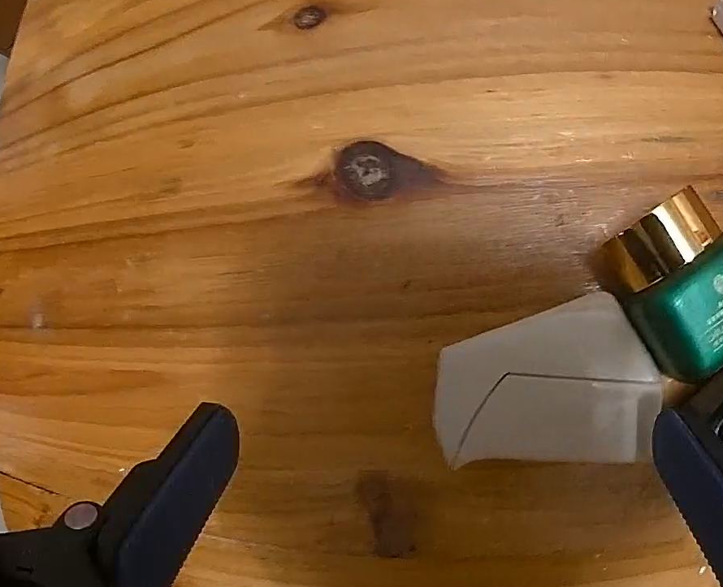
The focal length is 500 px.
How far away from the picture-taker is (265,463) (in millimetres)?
162

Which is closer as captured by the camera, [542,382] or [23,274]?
[542,382]

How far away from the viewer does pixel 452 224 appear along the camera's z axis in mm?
147

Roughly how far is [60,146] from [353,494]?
200mm

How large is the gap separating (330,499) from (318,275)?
0.242 ft

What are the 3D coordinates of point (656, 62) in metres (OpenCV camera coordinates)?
(0.095, -0.076, 0.130)

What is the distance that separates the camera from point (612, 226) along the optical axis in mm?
134

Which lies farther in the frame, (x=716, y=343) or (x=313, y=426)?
(x=313, y=426)

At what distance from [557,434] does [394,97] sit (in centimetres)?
11.5

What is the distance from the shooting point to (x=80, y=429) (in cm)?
18.9

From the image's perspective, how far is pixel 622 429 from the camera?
10.9 centimetres

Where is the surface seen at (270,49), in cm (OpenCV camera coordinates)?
(-3.7, -9.0, 16.9)

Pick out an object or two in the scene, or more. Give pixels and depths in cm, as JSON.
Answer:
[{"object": "beige case", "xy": [544, 404], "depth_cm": 11.4}, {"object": "wooden table", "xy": [357, 88], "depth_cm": 15.8}, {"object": "gold lid", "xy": [667, 239], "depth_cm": 10.0}]

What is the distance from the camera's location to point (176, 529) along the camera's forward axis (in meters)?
0.084

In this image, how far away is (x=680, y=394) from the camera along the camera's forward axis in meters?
0.106

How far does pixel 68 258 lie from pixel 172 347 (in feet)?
0.236

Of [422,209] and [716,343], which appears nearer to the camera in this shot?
[716,343]

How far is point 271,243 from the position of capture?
16.4cm
